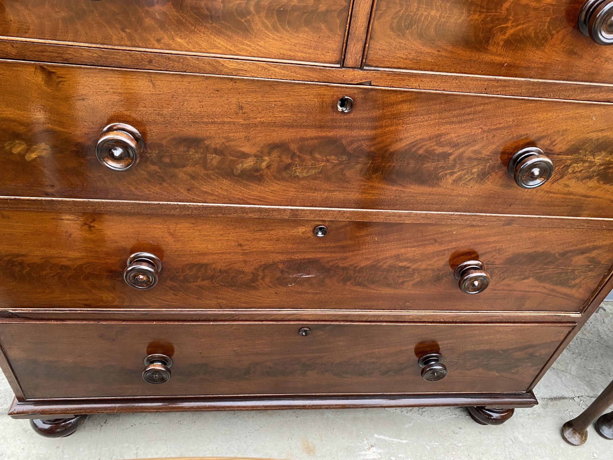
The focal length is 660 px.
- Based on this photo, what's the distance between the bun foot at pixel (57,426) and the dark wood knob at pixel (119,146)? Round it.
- approximately 0.64 m
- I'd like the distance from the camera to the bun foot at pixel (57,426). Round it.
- approximately 1.24 m
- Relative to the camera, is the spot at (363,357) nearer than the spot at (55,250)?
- no
